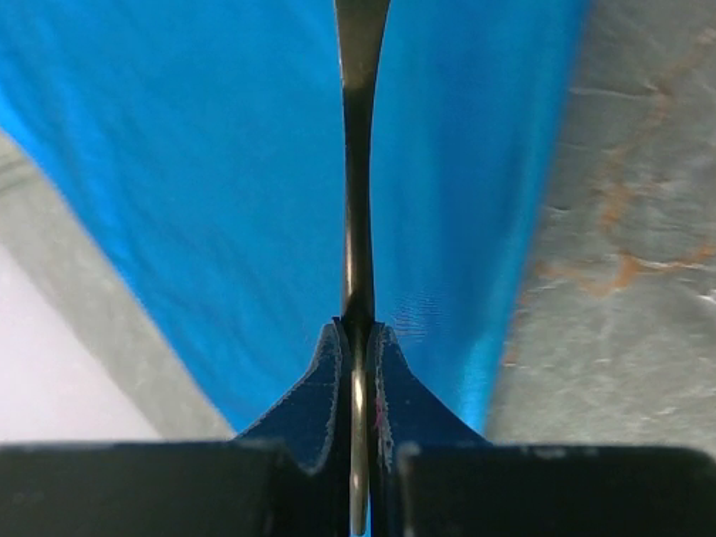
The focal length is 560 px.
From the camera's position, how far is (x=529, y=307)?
0.15 metres

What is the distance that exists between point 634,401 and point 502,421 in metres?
0.05

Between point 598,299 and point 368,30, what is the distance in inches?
3.21

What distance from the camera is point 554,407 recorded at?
161 mm

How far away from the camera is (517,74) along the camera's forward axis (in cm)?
11.3

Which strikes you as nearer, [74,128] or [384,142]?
[384,142]

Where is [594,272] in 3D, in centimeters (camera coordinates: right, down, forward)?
(5.6, 0.1, 12.9)

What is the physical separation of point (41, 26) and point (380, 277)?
18.9 centimetres

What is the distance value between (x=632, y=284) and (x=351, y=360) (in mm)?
66

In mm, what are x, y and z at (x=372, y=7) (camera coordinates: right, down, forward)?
(3, -53, 111)

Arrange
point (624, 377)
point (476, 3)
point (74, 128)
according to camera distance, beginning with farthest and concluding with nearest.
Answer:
point (74, 128)
point (624, 377)
point (476, 3)

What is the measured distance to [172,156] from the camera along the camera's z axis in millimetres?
227

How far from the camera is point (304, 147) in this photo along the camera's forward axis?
17.0cm

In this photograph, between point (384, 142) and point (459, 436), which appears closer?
point (459, 436)

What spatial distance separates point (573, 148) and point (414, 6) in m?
0.05

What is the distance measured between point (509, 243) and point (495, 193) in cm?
1.4

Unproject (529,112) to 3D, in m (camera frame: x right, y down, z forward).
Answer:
(0.036, -0.033, 0.116)

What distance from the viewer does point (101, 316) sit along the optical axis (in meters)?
0.43

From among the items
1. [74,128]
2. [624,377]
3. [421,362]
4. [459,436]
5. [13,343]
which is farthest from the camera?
[13,343]

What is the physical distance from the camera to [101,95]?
0.24 m

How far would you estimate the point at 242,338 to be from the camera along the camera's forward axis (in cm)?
27.5

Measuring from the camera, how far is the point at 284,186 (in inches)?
7.39

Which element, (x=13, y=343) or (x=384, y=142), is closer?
(x=384, y=142)
